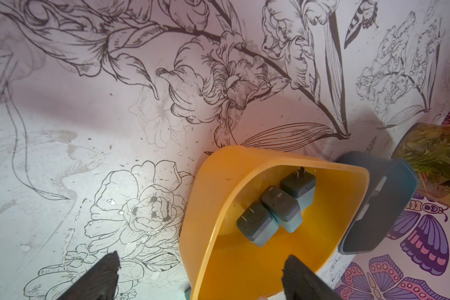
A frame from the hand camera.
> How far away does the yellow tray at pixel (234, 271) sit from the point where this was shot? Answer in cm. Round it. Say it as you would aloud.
twenty-three centimetres
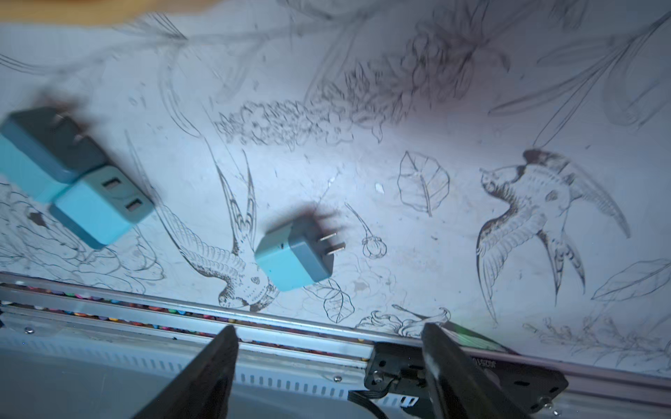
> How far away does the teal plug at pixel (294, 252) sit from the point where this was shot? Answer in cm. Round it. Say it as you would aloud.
sixteen centimetres
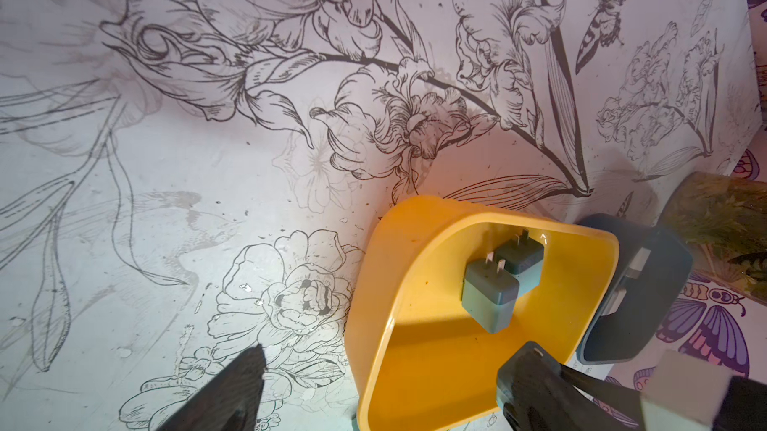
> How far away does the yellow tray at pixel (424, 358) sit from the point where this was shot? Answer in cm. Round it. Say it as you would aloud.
twenty-six centimetres
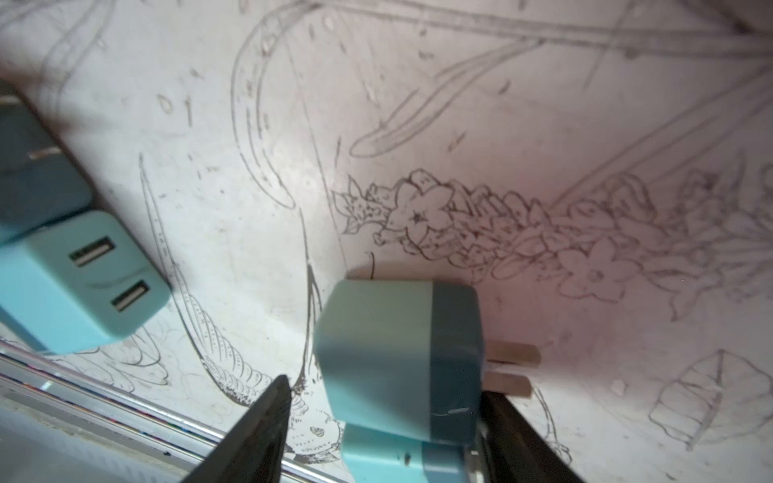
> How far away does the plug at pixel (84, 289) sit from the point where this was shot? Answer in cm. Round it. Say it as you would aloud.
nine centimetres
